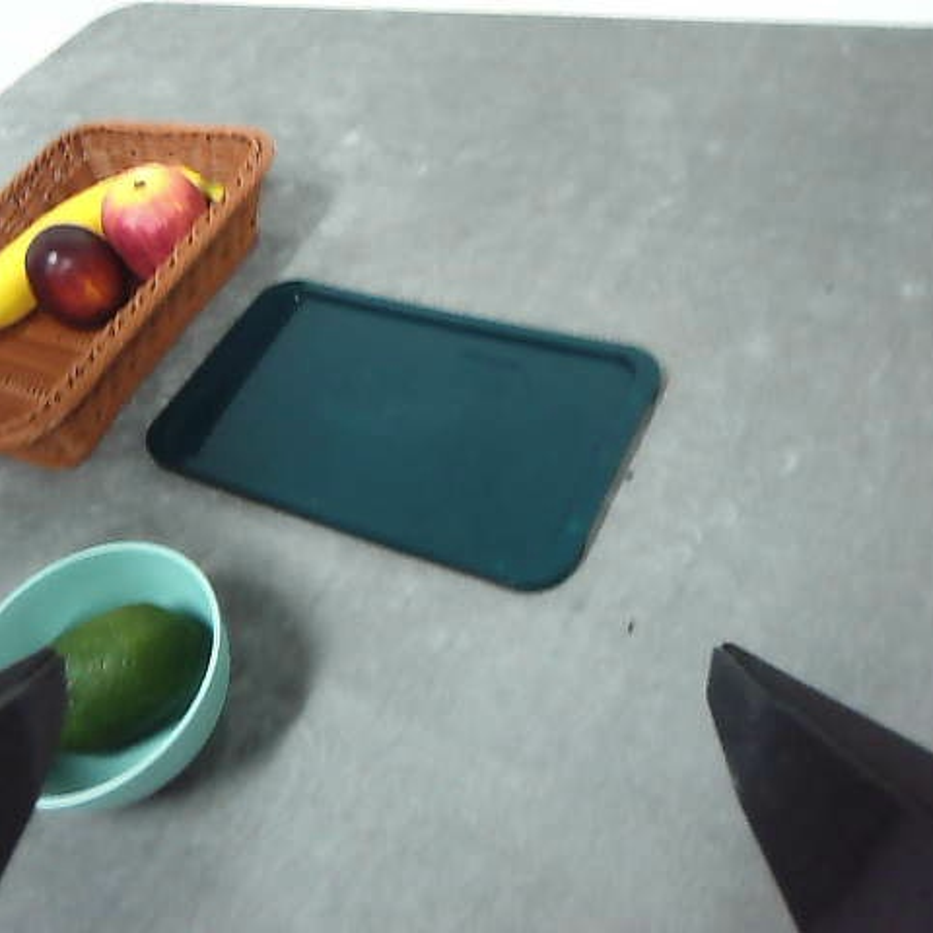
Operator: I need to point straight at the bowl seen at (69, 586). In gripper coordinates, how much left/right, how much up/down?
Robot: Left by 0.151 metres; down by 0.133 metres
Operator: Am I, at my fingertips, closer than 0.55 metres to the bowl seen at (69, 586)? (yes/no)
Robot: Yes
